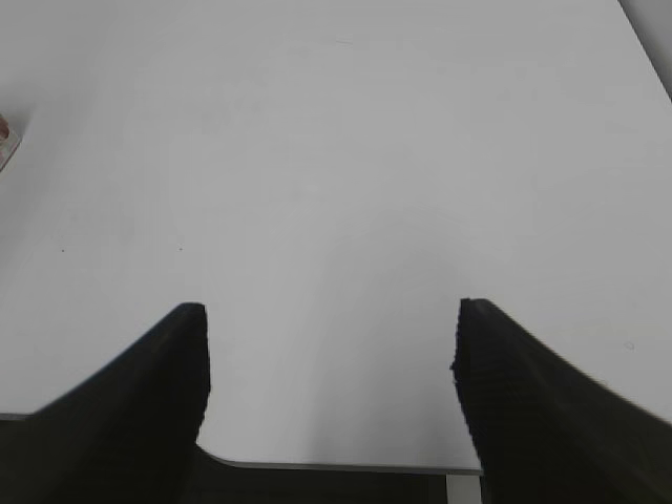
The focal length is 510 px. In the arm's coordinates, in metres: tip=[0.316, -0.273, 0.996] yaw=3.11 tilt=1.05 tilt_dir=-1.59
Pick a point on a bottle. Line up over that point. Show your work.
Bottle: pixel (5, 142)
Spot straight below the gripper: (335, 502)
Offset right in the image ≈ -0.281 m
Offset up in the image ≈ 0.281 m
Image right, in the arm's axes = (cos(yaw), sin(yaw)) = (cos(3.11), sin(3.11)) = (-1.000, 0.032)
Image up, in the arm's axes = (-sin(yaw), cos(yaw)) = (-0.032, -1.000)
Move = offset right × image right + offset up × image up = -0.281 × (-1.000, 0.032) + 0.281 × (-0.032, -1.000) = (0.272, -0.290) m
Goal = tip + move = (0.316, -0.273) + (0.272, -0.290) = (0.588, -0.563) m
Length of the move = √(0.272² + (-0.290)²) = 0.398 m
Lined up before moving (within 0.02 m)? 0.398 ≥ 0.02, so no
